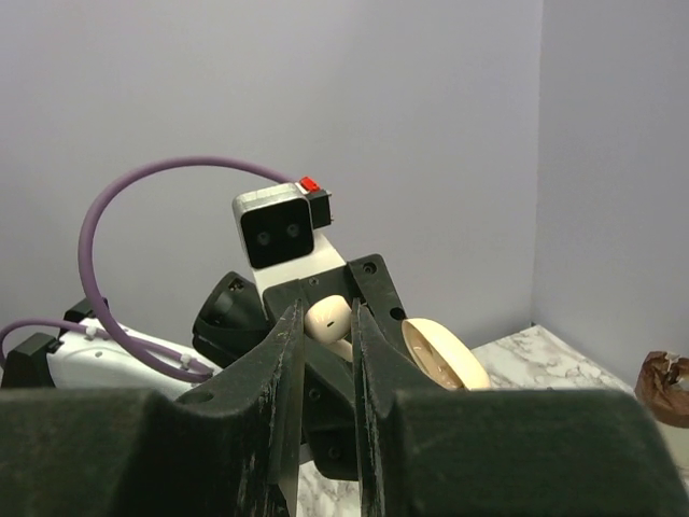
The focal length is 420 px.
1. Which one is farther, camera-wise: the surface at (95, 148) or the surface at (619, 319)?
surface at (619, 319)
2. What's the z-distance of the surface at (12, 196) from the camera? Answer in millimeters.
578
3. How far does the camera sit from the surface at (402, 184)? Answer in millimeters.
776
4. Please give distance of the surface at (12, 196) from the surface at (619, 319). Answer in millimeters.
1013
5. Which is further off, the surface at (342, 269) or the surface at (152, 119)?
surface at (152, 119)
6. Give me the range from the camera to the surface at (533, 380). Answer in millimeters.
835
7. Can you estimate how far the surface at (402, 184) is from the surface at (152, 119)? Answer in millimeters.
423
